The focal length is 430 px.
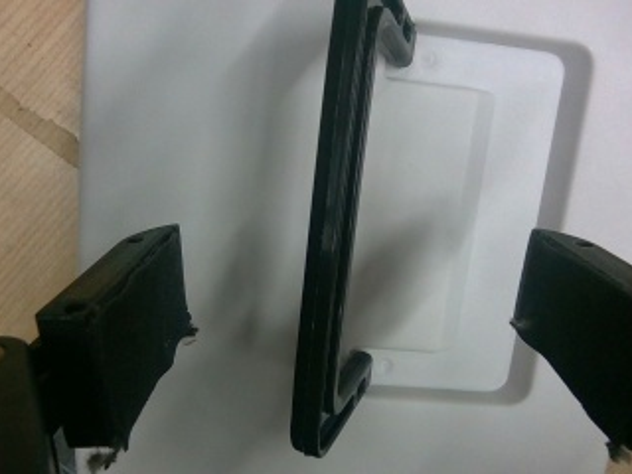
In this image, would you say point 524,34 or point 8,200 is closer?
point 524,34

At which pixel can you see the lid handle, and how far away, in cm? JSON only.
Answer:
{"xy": [338, 228], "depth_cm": 8.6}

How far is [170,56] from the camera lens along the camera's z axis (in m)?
0.12

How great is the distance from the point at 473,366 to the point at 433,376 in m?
0.01

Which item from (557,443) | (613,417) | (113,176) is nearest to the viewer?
(613,417)

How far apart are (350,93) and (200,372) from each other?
0.10 m

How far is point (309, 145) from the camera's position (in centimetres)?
12.6

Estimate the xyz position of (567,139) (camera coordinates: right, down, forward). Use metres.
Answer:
(0.076, -0.030, 0.130)

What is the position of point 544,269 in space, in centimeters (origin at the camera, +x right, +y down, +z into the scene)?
(4.7, 0.7, 8.9)

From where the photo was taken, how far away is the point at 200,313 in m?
0.13

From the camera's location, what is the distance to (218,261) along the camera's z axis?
129mm

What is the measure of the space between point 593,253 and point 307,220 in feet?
0.24

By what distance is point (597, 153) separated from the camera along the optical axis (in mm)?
130

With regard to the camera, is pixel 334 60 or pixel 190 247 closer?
pixel 334 60

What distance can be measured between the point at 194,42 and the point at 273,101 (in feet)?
0.09

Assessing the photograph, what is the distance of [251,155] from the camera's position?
12.5 cm

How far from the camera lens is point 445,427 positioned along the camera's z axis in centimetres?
14.1

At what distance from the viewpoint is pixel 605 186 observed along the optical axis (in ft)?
0.43
